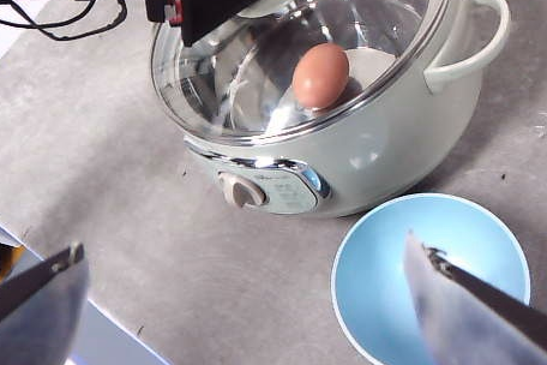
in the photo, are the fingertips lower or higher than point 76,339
Higher
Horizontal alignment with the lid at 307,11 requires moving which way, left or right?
Right
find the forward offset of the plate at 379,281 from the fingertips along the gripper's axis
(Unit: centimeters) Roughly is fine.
21 cm
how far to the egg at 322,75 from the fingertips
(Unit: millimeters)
303 mm
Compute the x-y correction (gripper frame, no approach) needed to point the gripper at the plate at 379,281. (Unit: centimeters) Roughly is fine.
Right 9 cm; down 15 cm
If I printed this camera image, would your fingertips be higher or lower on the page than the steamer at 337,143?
Lower
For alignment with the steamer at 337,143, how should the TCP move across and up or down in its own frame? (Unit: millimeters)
Right 55 mm; down 44 mm
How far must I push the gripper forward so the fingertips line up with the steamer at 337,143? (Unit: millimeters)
203 mm
